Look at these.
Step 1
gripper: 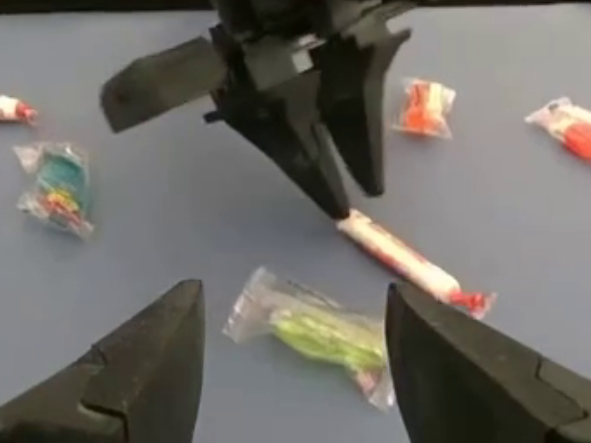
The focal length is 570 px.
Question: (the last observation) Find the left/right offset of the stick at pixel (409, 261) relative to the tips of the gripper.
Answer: Right by 6.3 centimetres

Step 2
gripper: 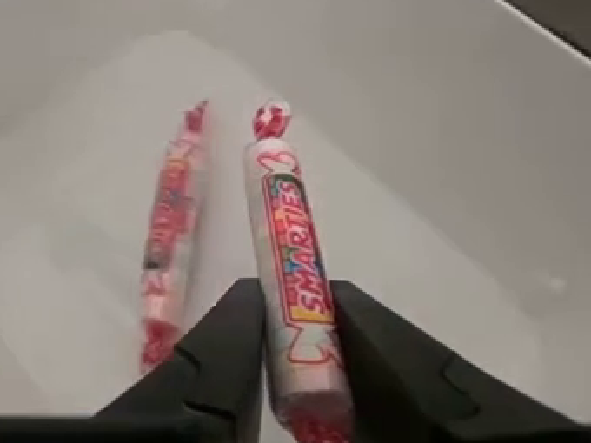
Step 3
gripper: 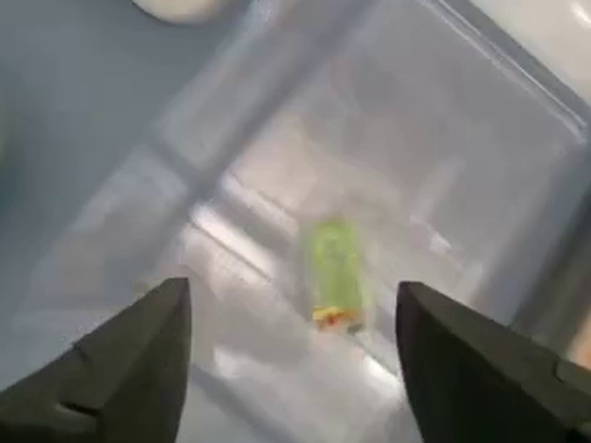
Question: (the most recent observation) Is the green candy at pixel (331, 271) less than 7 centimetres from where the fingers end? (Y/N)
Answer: N

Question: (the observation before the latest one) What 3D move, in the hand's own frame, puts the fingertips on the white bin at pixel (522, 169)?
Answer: Right by 6.0 centimetres / up by 1.3 centimetres / forward by 4.3 centimetres

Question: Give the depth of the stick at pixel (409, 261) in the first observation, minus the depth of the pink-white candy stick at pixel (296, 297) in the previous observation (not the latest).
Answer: 16.3 centimetres

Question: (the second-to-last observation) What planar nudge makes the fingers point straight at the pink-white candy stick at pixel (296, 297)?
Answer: Left by 0.2 centimetres / up by 0.8 centimetres

